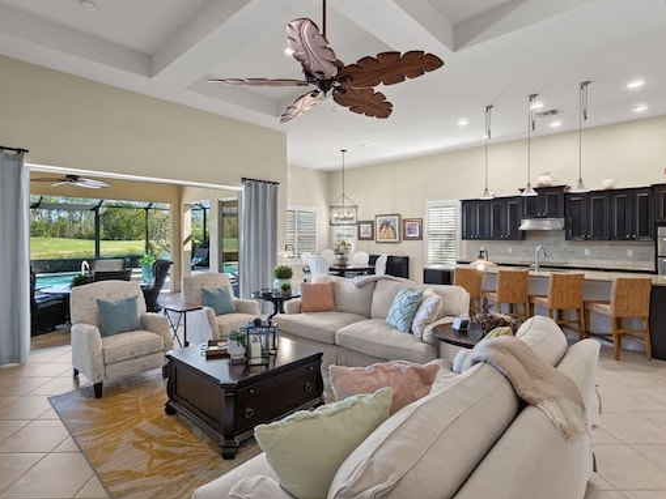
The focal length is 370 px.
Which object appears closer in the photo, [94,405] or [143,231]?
[94,405]

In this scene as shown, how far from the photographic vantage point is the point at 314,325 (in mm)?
4096

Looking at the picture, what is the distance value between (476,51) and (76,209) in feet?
29.1

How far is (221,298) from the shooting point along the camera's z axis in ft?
14.7

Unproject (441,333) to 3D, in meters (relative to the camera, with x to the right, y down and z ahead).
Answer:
(0.92, 0.72, 3.15)

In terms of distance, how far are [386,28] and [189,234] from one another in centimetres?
801

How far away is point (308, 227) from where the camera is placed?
10.1m

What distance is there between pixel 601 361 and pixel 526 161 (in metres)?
4.36

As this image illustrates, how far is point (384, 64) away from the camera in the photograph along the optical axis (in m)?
2.39

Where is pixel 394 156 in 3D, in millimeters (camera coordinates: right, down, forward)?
(1458, -2235, 8793)

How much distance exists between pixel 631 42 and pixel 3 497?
6184 millimetres

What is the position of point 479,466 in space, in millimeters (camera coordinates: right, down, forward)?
(387, 576, 989)

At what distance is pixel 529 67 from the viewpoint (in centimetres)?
419

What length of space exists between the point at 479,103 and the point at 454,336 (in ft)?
12.4

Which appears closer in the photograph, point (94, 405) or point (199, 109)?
point (94, 405)

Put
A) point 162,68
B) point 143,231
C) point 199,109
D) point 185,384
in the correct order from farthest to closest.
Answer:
point 143,231, point 199,109, point 162,68, point 185,384

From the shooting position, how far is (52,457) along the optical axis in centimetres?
239

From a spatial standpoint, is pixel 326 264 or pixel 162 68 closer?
pixel 162 68

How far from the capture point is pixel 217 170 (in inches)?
229

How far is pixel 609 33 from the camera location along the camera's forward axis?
11.5 ft

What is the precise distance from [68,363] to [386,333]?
141 inches

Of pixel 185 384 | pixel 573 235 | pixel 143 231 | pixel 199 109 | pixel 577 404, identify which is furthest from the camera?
pixel 143 231

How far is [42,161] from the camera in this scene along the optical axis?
4136mm
